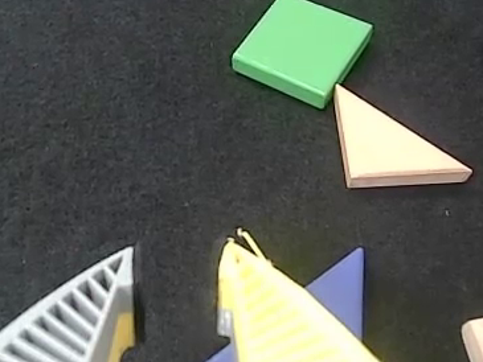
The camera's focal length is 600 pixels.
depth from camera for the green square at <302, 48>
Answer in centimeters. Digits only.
20.3

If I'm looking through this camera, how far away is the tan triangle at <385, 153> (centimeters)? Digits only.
18.0

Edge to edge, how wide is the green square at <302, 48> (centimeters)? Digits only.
3.6

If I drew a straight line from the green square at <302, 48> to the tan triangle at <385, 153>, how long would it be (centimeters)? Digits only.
4.7

